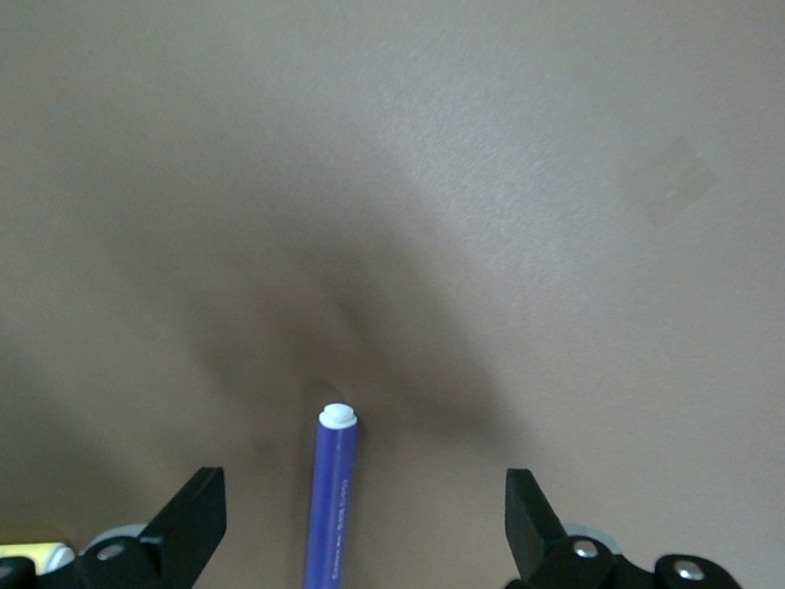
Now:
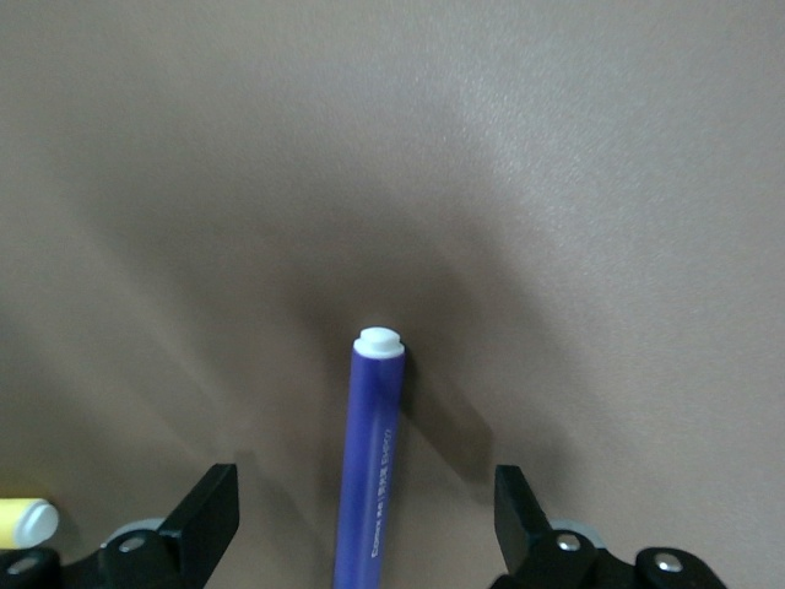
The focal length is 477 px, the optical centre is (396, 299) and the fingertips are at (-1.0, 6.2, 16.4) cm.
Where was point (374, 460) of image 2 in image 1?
[334, 506]
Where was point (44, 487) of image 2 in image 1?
[64, 533]
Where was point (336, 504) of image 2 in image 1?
[305, 540]
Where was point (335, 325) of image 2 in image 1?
[302, 387]
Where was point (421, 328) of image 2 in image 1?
[370, 401]
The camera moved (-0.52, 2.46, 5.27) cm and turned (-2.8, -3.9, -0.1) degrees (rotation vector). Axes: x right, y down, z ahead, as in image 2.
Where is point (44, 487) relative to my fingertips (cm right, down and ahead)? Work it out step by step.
In image 1: (64, 533)
Lens distortion: small
Without the rotation = (64, 533) rotated by (2.8, 3.9, 0.1) degrees = (116, 495)
Disparity in x = 116 − 44 = 72 px
Pixels from centre = 116 − 396 = -280 px
Depth = (focal length × move right − pixels from centre × move ahead) ÷ disparity = (477 × (-0.52) − (-280) × 5.27) ÷ 72 = (-248.04 − (-1475.6)) ÷ 72 = 1227.56 ÷ 72 = 17.0 cm
Right of the camera ≈ -12.7 cm
Down from the camera ≈ 6.8 cm
Offset = (right, down, depth) − fingertips = (-12.7, 6.8, 17.0) − (-1.0, 6.2, 16.4) = (-11.7, 0.6, 0.6) cm
Would the fingertips close on that exact spot? no
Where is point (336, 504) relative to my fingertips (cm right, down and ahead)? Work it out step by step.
In image 1: (305, 540)
Lens distortion: small
Without the rotation = (305, 540) rotated by (2.8, 3.9, 0.1) degrees = (340, 509)
Disparity in y = 509 − 504 = 5 px, too small to triangulate
Depth by eye ≈ 16.1 cm
Right of the camera = (x − centre x) × depth ÷ focal length = (336 − 396) × 16.1 ÷ 477 = -2.0 cm
Down from the camera = (y − centre y) × depth ÷ focal length = (504 − 299) × 16.1 ÷ 477 = 6.9 cm
Offset = (right, down, depth) − fingertips = (-2.0, 6.9, 16.1) − (-1.0, 6.2, 16.4) = (-1.0, 0.7, -0.3) cm
Would the fingertips close on that exact spot? yes
